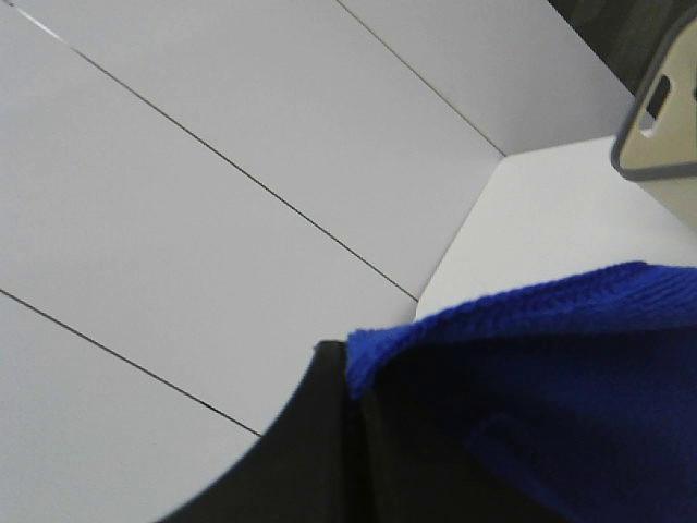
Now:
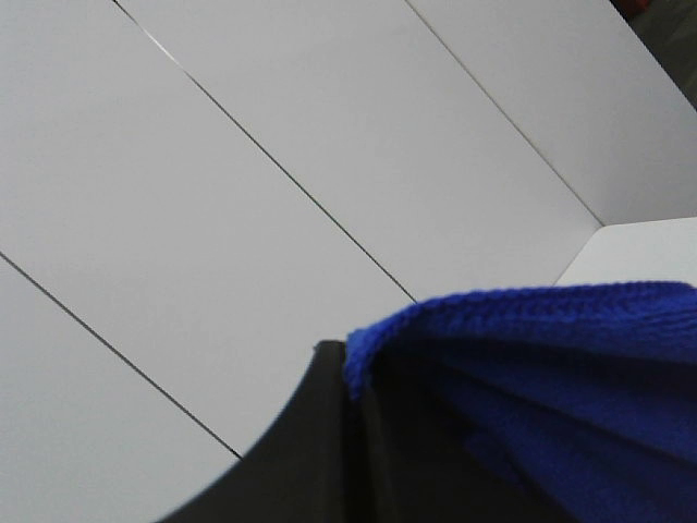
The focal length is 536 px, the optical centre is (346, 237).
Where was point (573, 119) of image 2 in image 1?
[471, 62]
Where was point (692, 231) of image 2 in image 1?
[573, 157]
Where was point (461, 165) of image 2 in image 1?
[375, 119]
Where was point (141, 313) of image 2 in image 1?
[102, 297]
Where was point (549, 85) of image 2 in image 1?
[447, 32]
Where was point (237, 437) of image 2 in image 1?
[209, 388]
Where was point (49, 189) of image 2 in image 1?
out of view
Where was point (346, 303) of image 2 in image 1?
[288, 259]
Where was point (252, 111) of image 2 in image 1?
[173, 95]
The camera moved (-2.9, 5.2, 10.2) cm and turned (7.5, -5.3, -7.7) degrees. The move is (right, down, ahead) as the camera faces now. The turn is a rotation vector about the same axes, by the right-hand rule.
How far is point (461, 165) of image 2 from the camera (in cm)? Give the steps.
In image 1: (375, 119)
Lens distortion: small
Without the rotation = (375, 119) rotated by (-7.5, 5.3, 7.7) degrees = (435, 198)
Shift in y = 198 - 165 = 33 px
Pixels from centre = 198 - 237 = -39 px
Depth = (focal length × move down - pixels from centre × move ahead) / shift = (536 × 5.2 - (-39) × 10.2) / 33 = (2787.2 - (-397.8)) / 33 = 3185 / 33 = 96.5 cm
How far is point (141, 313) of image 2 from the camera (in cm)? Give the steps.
In image 1: (102, 297)
Lens distortion: small
Without the rotation = (102, 297) rotated by (-7.5, 5.3, 7.7) degrees = (145, 336)
Shift in y = 336 - 313 = 23 px
Pixels from centre = 336 - 237 = 99 px
Depth = (focal length × move down - pixels from centre × move ahead) / shift = (536 × 5.2 - 99 × 10.2) / 23 = (2787.2 - 1009.8) / 23 = 1777.4 / 23 = 77.3 cm
